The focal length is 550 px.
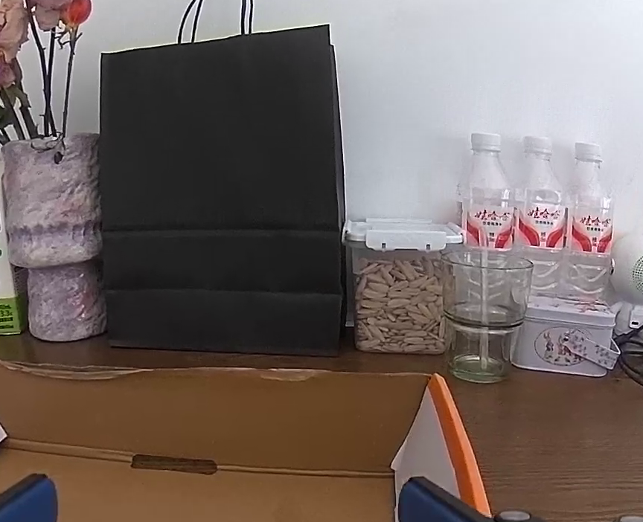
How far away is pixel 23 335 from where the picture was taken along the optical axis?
0.616 metres

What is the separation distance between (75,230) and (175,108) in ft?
0.577

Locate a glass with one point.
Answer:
(486, 316)

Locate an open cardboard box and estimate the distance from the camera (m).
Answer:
[214,401], 0.325 m

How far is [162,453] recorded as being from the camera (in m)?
0.335

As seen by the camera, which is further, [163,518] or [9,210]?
[9,210]

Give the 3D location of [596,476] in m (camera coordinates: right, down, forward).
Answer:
(0.193, 0.135, 0.324)

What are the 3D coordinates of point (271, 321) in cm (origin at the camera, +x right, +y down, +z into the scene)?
(-5.0, 6.1, 55.1)

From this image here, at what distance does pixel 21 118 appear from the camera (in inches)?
21.42

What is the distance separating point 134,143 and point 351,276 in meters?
0.261

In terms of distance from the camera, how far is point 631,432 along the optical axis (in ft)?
1.248

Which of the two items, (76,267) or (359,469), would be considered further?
(76,267)

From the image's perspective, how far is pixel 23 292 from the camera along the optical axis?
0.630m

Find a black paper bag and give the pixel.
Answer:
[222, 193]

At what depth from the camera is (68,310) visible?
0.591 m

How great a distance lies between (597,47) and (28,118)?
2.157ft

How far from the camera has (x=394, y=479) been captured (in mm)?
316

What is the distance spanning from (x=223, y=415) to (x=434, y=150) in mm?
414

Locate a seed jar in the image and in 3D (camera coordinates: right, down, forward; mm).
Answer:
[400, 294], at (78, 31, 540)

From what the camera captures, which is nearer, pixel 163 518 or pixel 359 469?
pixel 163 518

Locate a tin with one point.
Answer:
[568,338]

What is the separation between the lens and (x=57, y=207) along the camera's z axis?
555 mm
